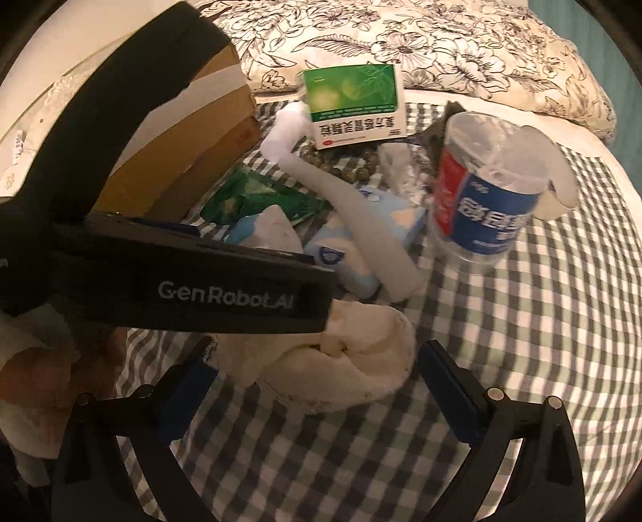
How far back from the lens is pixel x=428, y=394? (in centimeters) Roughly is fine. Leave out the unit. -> 11
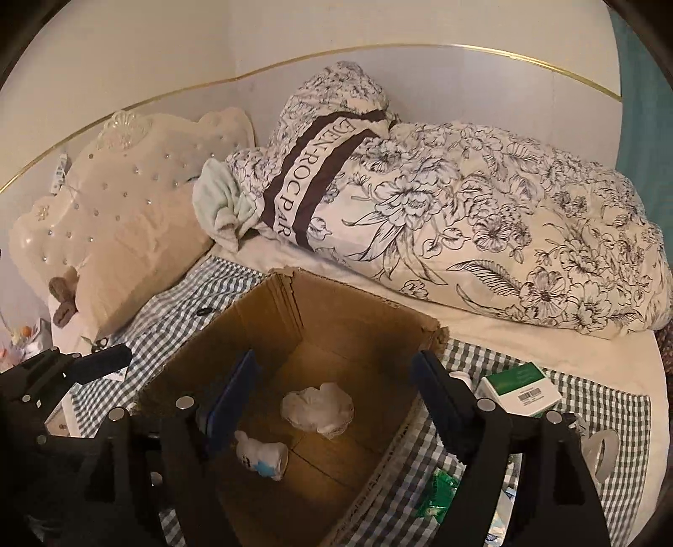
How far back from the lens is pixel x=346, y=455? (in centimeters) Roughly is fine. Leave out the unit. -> 27
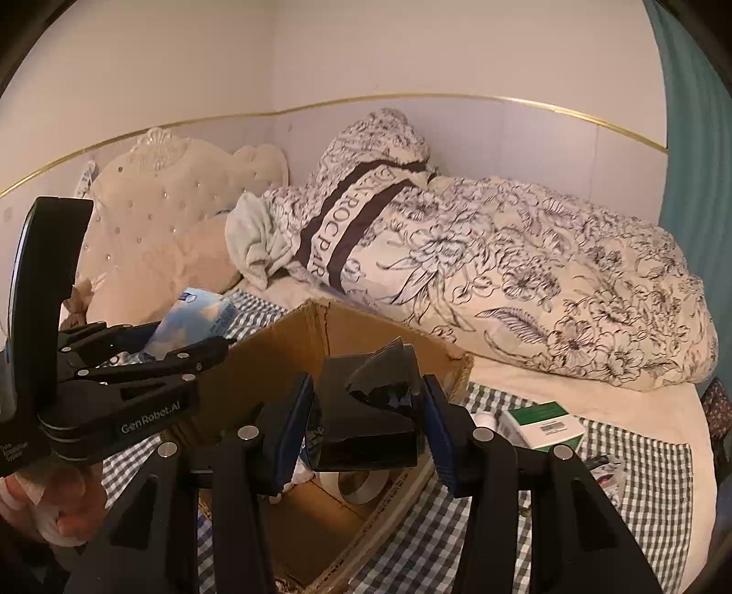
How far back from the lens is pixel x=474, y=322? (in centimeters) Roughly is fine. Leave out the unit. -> 45
